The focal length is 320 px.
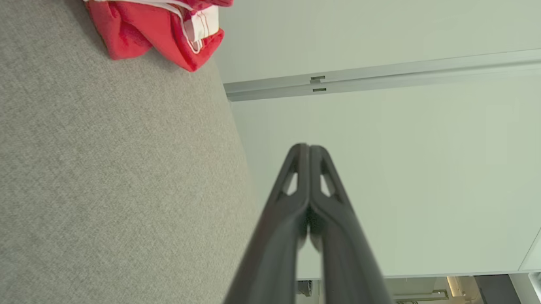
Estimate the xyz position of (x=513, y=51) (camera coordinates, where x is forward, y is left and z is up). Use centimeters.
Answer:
(64.4, -53.8, 22.2)

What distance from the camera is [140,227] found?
24.5 cm

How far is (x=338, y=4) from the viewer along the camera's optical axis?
62.6 centimetres

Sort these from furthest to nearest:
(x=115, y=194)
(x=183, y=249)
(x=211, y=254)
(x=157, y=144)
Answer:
(x=211, y=254) → (x=183, y=249) → (x=157, y=144) → (x=115, y=194)

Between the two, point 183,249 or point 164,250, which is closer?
point 164,250

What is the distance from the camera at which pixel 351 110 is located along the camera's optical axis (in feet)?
2.637

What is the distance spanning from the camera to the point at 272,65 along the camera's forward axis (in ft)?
2.403

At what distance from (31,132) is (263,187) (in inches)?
34.08

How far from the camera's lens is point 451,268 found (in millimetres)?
1234

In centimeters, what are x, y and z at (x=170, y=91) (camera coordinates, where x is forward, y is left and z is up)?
(29.4, 8.9, 5.5)

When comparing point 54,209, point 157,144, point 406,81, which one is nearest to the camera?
point 54,209

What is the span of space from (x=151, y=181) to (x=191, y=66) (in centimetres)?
10.7

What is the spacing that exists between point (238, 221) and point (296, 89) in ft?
1.403

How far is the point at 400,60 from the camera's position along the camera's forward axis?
0.694 metres

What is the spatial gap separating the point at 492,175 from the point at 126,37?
1.030 m

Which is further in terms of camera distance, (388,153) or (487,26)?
(388,153)

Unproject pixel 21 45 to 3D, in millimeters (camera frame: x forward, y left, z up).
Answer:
(162, 124, 53)

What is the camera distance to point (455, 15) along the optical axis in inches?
24.14

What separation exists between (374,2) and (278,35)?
209mm

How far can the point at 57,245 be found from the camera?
180mm

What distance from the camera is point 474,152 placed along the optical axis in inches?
33.43

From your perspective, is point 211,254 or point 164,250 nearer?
point 164,250

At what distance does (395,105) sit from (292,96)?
0.263 meters
